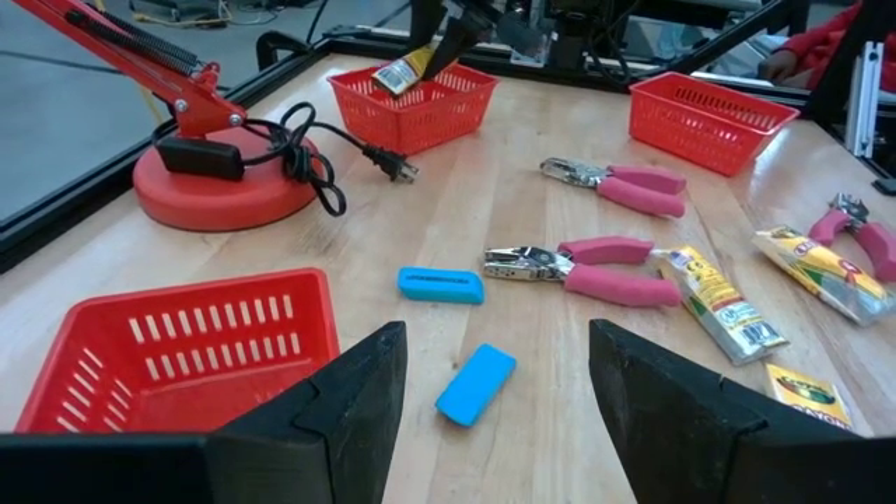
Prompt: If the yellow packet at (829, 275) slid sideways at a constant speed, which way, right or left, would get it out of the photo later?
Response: left

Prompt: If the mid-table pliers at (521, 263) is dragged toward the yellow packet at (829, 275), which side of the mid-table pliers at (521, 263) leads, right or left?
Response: right

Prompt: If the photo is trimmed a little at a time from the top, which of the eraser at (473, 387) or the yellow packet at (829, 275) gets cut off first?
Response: the yellow packet

